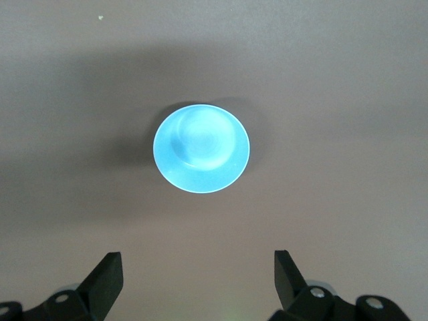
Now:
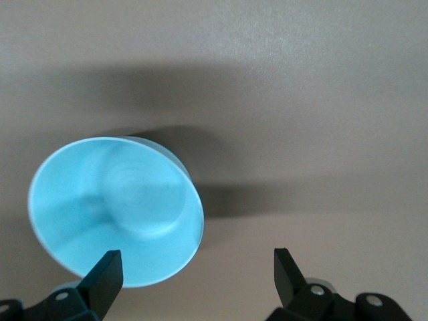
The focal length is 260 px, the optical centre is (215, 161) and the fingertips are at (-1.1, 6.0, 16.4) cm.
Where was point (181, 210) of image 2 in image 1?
[230, 151]
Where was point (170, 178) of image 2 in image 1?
[225, 130]
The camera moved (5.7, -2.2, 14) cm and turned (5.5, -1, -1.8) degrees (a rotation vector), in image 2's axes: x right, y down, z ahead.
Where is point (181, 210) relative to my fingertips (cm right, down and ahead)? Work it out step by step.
In image 1: (230, 151)
Lens distortion: small
Corrected for the turn = (230, 151) rotated by (-5.5, 1, 1.8) degrees = (234, 177)
Parallax in x = 234 - 181 = 53 px
Pixels from centre = 234 - 215 = 19 px
Depth = (focal length * move right - pixels from centre * move ahead) / parallax = (260 * 5.7 - 19 * 14) / 53 = (1482 - 266) / 53 = 1216 / 53 = 22.9 cm
Right of the camera = (x - centre x) * depth / focal length = (181 - 215) * 22.9 / 260 = -3.0 cm
Down from the camera = (y - centre y) * depth / focal length = (210 - 161) * 22.9 / 260 = 4.3 cm
Offset = (right, down, depth) - fingertips = (-3.0, 4.3, 22.9) - (-1.1, 6.0, 16.4) = (-1.9, -1.7, 6.5) cm
Between the fingers? no
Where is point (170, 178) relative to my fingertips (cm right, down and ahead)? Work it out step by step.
In image 1: (225, 130)
Lens distortion: small
Corrected for the turn = (225, 130) rotated by (-5.5, 1, 1.8) degrees = (230, 155)
Parallax in x = 230 - 170 = 60 px
Pixels from centre = 230 - 215 = 15 px
Depth = (focal length * move right - pixels from centre * move ahead) / parallax = (260 * 5.7 - 15 * 14) / 60 = (1482 - 210) / 60 = 1272 / 60 = 21.2 cm
Right of the camera = (x - centre x) * depth / focal length = (170 - 215) * 21.2 / 260 = -3.7 cm
Down from the camera = (y - centre y) * depth / focal length = (178 - 161) * 21.2 / 260 = 1.4 cm
Offset = (right, down, depth) - fingertips = (-3.7, 1.4, 21.2) - (-1.1, 6.0, 16.4) = (-2.6, -4.6, 4.8) cm
Between the fingers? no
